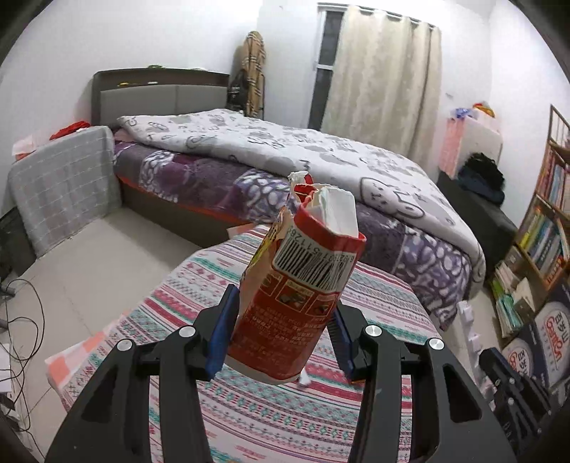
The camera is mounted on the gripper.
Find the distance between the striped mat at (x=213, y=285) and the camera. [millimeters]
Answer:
416 mm
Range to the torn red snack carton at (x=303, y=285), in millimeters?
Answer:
84 mm
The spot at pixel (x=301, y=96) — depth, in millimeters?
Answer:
2295 mm
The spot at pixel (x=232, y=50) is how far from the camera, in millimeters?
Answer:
1808 mm
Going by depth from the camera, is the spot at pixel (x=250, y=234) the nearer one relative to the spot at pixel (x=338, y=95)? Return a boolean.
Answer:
true
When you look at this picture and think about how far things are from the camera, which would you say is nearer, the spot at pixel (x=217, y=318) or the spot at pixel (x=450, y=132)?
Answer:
the spot at pixel (x=217, y=318)
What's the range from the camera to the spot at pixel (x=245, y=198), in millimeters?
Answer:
659 mm
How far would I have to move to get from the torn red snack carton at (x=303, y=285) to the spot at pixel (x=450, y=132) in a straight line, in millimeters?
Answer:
2514 mm
